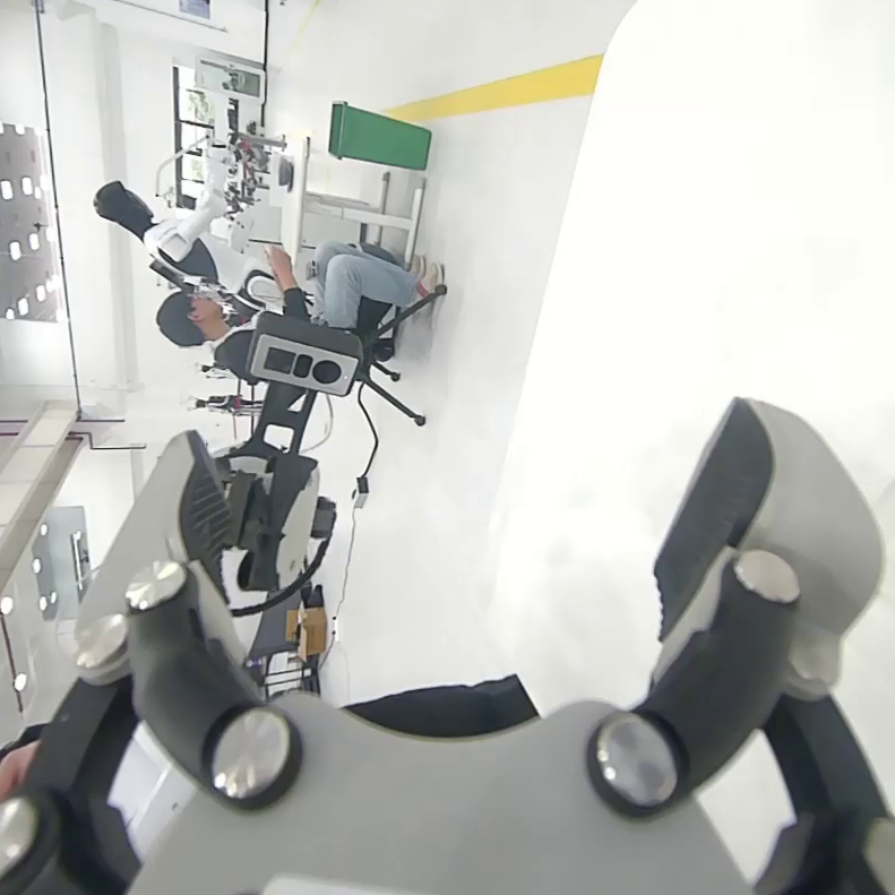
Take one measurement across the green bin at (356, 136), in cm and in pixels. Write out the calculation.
True span ≈ 48.4 cm
Edge pixels: (330, 128), (429, 144)
Span in the image = sqrt((429 - 330)^2 + (144 - 128)^2) = 100 px
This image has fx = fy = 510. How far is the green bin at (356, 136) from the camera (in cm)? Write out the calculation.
Distance = focal length * true span / span in the image = 510 * 48.4 / 100 = 246.8 cm
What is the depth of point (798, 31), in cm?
26.9
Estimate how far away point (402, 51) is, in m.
2.925
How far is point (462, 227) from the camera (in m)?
2.199
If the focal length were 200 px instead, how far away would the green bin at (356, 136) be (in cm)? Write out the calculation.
Distance = focal length * true span / span in the image = 200 * 48.4 / 100 = 96.8 cm
